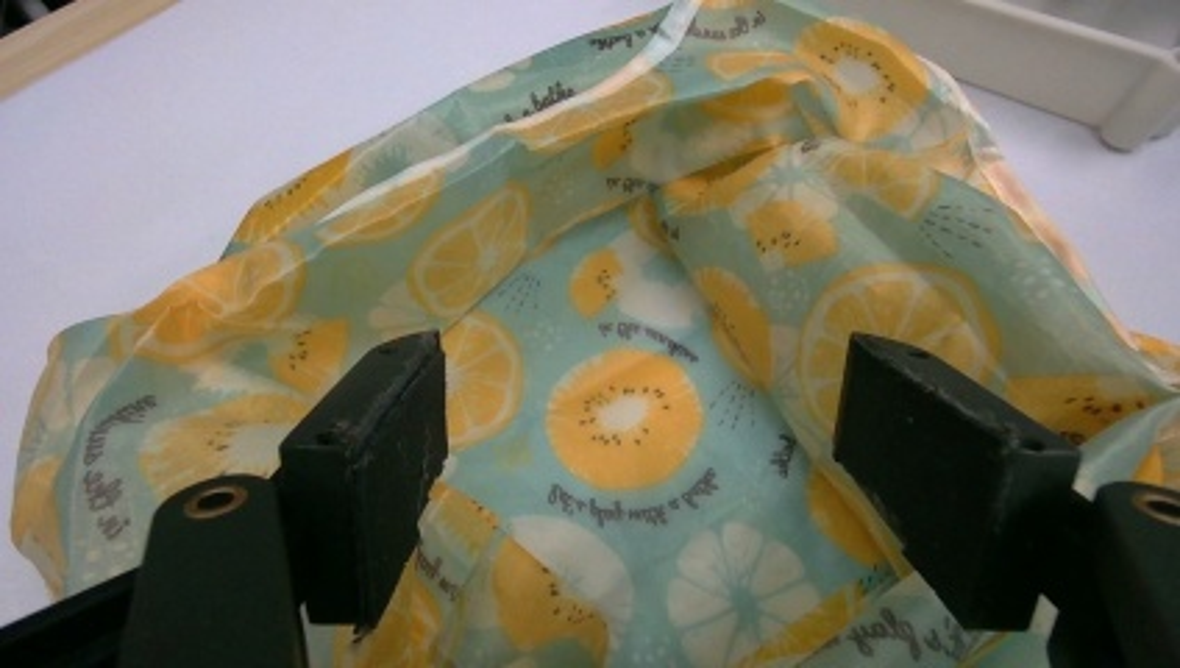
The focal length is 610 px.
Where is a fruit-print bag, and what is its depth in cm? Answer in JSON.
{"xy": [713, 190], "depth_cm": 19.7}
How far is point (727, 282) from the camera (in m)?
0.186
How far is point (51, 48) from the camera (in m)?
0.298
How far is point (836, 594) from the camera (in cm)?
16.3
